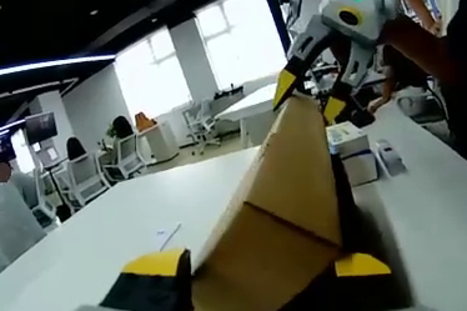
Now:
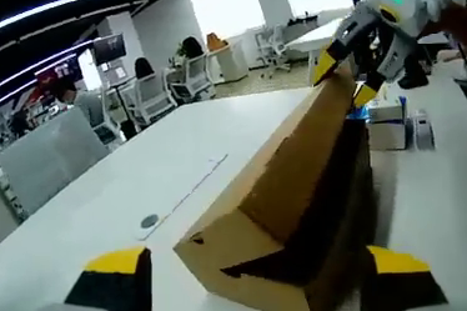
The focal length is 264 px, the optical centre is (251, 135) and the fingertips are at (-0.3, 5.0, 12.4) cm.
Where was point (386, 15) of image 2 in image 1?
[346, 17]
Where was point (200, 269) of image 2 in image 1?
out of view
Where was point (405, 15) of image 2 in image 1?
[366, 12]
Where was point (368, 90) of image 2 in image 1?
[336, 102]
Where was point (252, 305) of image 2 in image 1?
out of view
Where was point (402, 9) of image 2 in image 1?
[363, 6]
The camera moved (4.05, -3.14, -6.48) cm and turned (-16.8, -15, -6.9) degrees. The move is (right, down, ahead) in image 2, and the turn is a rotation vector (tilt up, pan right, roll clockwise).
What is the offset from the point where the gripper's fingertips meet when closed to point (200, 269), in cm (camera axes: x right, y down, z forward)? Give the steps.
Match in image 1: out of view, so can't triangulate
Estimated depth ≈ 25.0 cm
Right of the camera ≈ -5.4 cm
Down from the camera ≈ 14.2 cm
From the fingertips = (right, down, depth) - fingertips = (-5.4, 14.2, 25.0) - (-0.3, 5.0, 12.4) = (-5.1, 9.2, 12.6) cm
If I closed now, would that point be between the fingertips? no
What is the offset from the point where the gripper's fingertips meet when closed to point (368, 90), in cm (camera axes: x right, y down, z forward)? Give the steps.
Match in image 1: (336, 102)
Lens distortion: large, but it has little effect on this depth
Corrected for the turn = (336, 102) rotated by (16.8, 15, 6.9) degrees = (444, 25)
Parallax in x = 444 - 368 = 76 px
Pixels from centre = 444 - 251 = 193 px
Depth = (focal length × move right - pixels from centre × move ahead) / parallax = (264 × 4.05 - 193 × (-6.48)) / 76 = (1069.2 - (-1250.64)) / 76 = 2319.84 / 76 = 30.5 cm
Right of the camera ≈ 14.8 cm
Down from the camera ≈ -5.7 cm
From the fingertips = (right, down, depth) - fingertips = (14.8, -5.7, 30.5) - (-0.3, 5.0, 12.4) = (15.1, -10.7, 18.1) cm
If I closed now, would that point be between the fingertips? no
